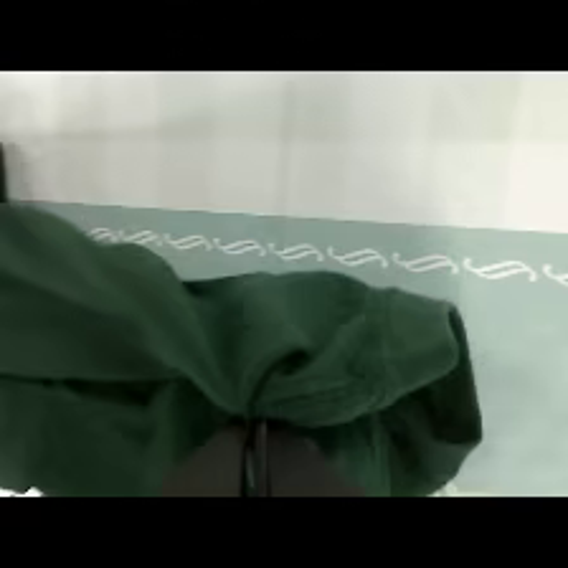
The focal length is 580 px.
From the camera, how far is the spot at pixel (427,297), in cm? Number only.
28.1

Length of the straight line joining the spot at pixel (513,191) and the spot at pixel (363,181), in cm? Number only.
6.9

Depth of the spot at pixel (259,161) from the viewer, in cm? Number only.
31.5

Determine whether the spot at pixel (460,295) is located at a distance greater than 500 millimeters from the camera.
no

